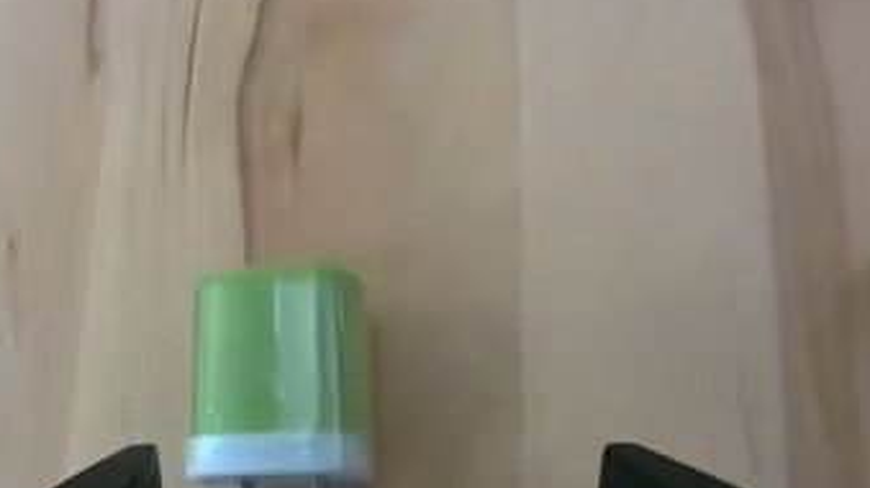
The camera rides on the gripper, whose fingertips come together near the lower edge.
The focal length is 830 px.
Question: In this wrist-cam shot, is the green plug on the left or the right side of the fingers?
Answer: left

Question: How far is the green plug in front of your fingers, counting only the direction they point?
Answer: about 21 mm

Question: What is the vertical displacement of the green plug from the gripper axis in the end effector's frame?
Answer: 3 mm up

